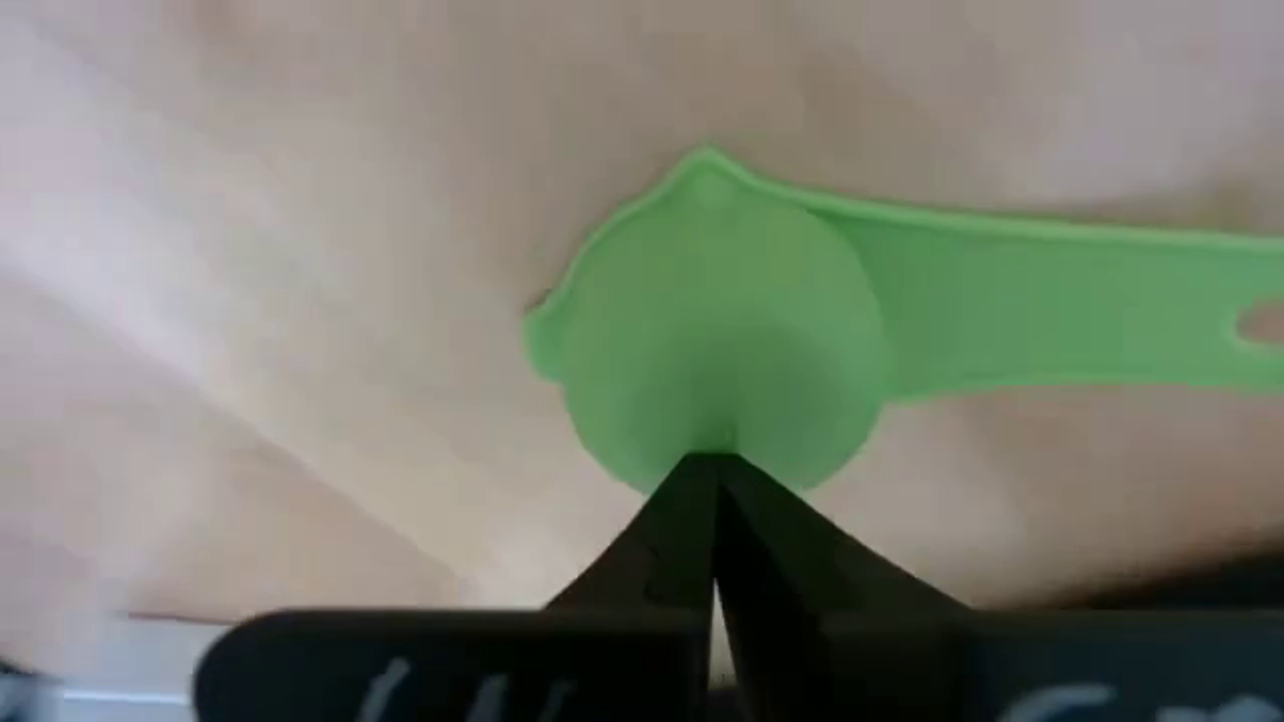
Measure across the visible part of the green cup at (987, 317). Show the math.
Real size ~ 12.7 cm
Endpoints: (524, 323), (1244, 314)
Size in pixels = sqrt((1244 - 524)**2 + (323 - 314)**2) = 720 px
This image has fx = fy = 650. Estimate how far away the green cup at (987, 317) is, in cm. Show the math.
Distance = focal length * real size / size in pixels = 650 * 12.7 / 720 = 11.5 cm
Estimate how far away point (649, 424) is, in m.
0.11
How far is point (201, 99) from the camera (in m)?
0.09
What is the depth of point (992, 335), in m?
0.12
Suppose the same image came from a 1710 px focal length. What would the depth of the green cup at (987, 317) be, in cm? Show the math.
Distance = focal length * real size / size in pixels = 1710 * 12.7 / 720 = 30.2 cm
